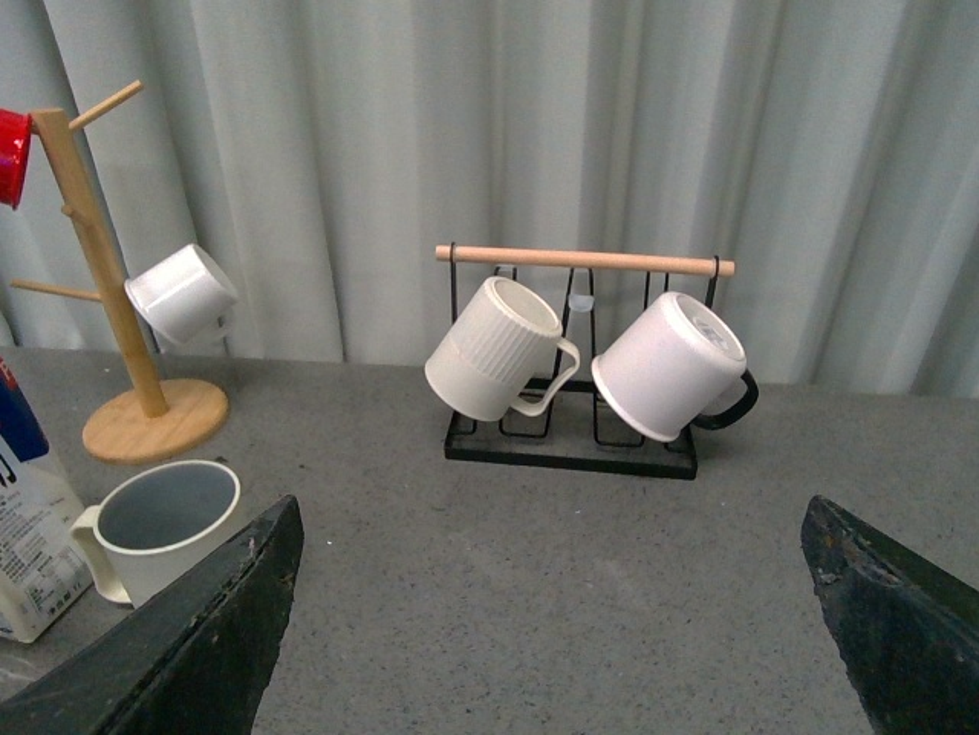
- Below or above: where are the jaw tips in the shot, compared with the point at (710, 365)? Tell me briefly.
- In the shot, the jaw tips are below the point at (710, 365).
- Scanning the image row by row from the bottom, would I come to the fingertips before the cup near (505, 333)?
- Yes.
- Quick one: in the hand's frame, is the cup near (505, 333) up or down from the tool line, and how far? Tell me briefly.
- It's 14 cm down.
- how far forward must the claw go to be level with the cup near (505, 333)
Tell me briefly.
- The cup near (505, 333): 35 cm.
